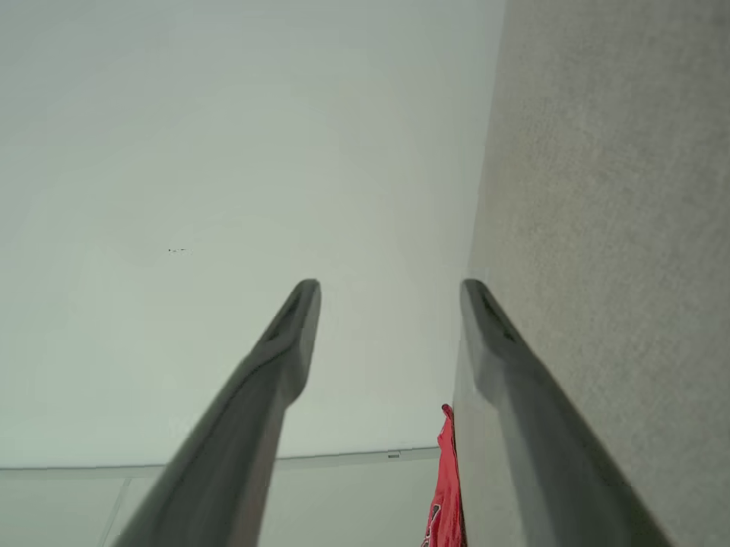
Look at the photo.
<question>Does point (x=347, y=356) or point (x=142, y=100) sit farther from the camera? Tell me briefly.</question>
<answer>The farther one is point (x=347, y=356).</answer>
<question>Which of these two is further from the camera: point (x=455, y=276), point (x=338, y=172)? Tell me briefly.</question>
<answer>That's point (x=455, y=276).</answer>
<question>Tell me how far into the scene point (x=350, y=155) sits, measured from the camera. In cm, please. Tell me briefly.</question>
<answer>About 61.1 cm.</answer>
